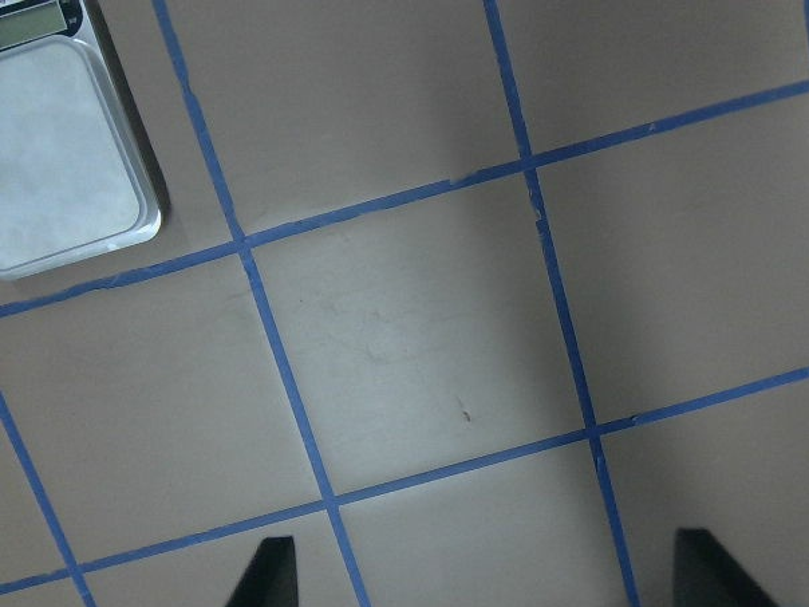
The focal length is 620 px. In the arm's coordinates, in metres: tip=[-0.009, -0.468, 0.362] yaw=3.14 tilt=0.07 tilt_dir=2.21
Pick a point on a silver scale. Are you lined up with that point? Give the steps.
Silver scale: at (82, 181)
Going straight down, the gripper lands at: (432, 320)
Gap right in the image ≈ -0.259 m
Gap up in the image ≈ 0.118 m
Image right, in the arm's axes = (cos(yaw), sin(yaw)) = (cos(3.14), sin(3.14)) = (-1.000, 0.002)
Image up, in the arm's axes = (-sin(yaw), cos(yaw)) = (-0.002, -1.000)
Move = gap right × image right + gap up × image up = -0.259 × (-1.000, 0.002) + 0.118 × (-0.002, -1.000) = (0.259, -0.119) m
New position = tip + move = (-0.009, -0.468) + (0.259, -0.119) = (0.250, -0.587) m
Length of the move = √(0.259² + (-0.119)²) = 0.285 m
Lined up (within 0.02 m)? 0.285 ≥ 0.02, so no
